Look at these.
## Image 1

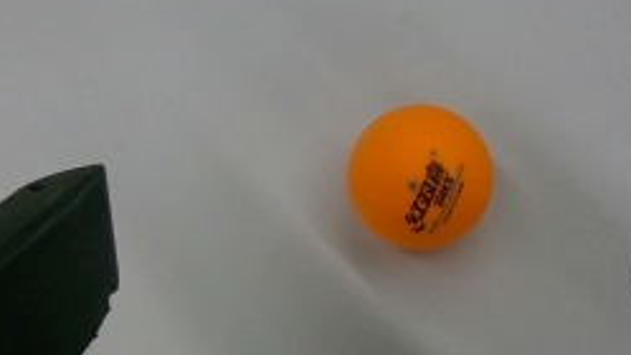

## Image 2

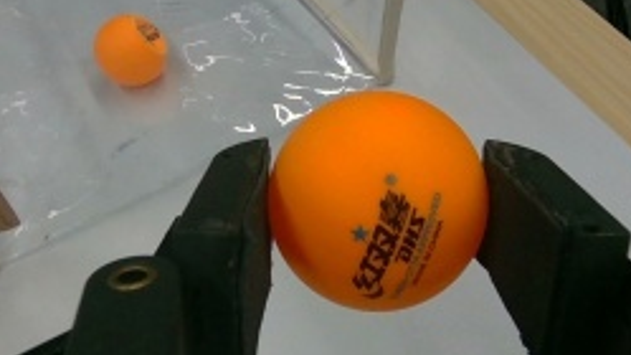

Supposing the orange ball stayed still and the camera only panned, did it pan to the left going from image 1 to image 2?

no

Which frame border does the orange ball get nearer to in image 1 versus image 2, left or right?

right

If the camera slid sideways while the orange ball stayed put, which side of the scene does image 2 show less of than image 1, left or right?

left

